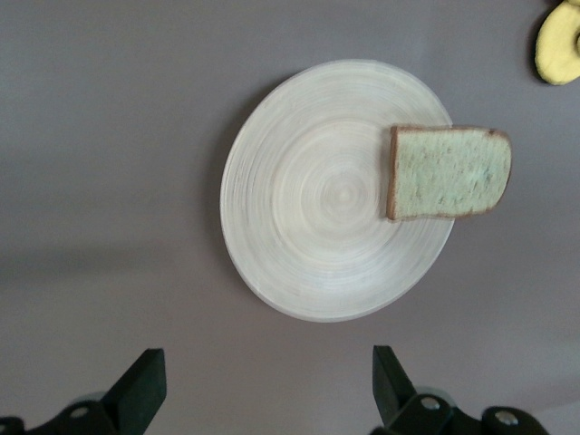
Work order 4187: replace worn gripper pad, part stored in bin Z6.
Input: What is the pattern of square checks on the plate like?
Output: The plate has no square checks; it has fine circular rings.
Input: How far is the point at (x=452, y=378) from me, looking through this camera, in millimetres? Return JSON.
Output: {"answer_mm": 593}
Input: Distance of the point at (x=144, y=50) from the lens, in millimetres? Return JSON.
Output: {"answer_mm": 336}
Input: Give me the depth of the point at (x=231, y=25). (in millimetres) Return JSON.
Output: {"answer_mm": 352}
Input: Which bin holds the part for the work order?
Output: Bin Z6
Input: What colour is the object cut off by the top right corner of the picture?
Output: Yellow
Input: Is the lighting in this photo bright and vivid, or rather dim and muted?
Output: The lighting is rather dim and muted, with soft shadows.
